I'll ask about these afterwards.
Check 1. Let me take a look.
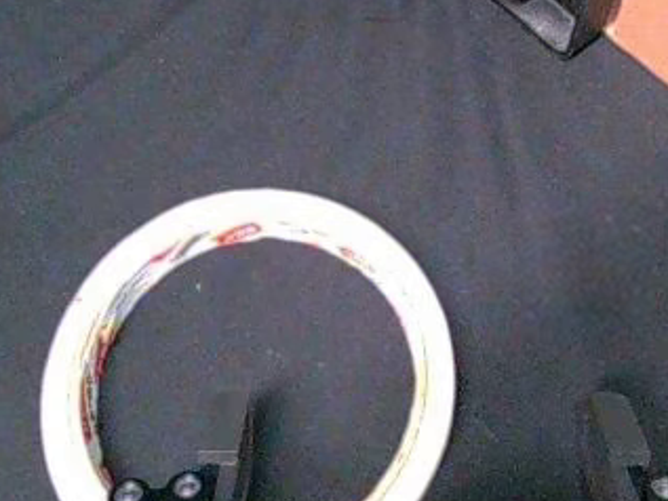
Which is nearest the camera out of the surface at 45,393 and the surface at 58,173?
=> surface at 45,393
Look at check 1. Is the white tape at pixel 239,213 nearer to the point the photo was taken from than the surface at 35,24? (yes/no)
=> Yes
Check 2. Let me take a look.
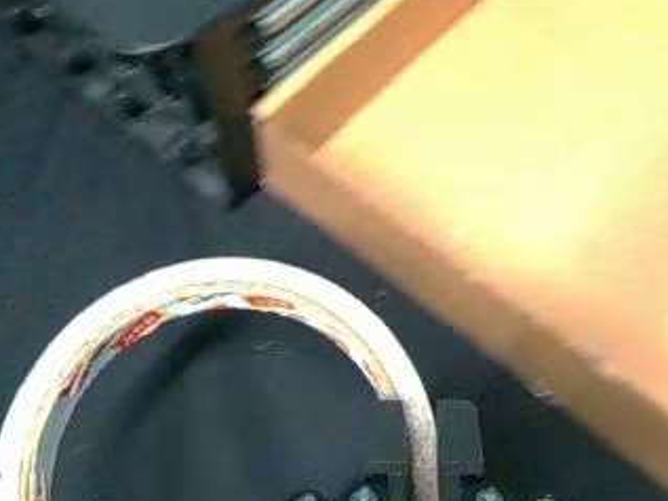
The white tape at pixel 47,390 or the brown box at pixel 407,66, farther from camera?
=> brown box
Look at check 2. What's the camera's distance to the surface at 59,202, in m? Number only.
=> 0.290
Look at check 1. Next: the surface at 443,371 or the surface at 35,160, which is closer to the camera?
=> surface at 443,371
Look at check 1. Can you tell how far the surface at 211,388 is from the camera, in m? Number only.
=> 0.200
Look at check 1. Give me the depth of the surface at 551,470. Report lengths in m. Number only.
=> 0.184
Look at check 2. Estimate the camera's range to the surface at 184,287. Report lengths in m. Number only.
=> 0.199
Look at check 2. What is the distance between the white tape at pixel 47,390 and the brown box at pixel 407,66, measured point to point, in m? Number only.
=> 0.183
